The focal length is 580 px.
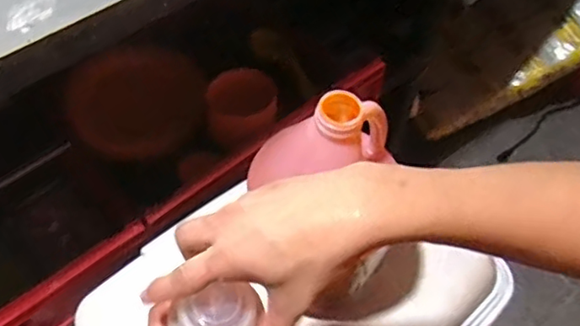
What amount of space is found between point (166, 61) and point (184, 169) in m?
0.29

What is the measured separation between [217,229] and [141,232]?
16.85 inches

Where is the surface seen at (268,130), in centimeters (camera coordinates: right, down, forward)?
(-3.5, -5.0, 90.1)

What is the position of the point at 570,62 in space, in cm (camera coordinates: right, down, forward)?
(75.7, -28.0, 169.3)

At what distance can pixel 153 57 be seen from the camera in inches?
42.66

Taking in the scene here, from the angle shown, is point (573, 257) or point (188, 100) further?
point (188, 100)

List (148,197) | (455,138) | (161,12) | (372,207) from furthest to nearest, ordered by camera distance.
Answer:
(455,138)
(161,12)
(148,197)
(372,207)

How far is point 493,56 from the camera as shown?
165.0cm

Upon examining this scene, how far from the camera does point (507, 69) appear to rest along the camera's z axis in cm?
168.6

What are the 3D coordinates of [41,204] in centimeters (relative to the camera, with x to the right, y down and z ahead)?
(-36.0, 6.1, 81.5)

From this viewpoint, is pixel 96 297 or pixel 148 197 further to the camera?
pixel 148 197

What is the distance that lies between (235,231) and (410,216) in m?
0.10

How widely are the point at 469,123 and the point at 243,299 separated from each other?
1.42 meters

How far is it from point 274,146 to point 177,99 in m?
0.59

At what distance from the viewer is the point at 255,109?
88.8 cm

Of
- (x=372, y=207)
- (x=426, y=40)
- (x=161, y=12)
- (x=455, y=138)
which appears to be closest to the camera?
(x=372, y=207)

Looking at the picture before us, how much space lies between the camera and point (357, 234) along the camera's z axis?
0.34m

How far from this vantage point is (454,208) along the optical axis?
35.3 centimetres

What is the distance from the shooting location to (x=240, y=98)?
34.72 inches

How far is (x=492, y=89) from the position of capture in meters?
1.70

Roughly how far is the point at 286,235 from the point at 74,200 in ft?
1.95

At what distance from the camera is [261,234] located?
351 millimetres

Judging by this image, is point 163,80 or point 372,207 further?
point 163,80
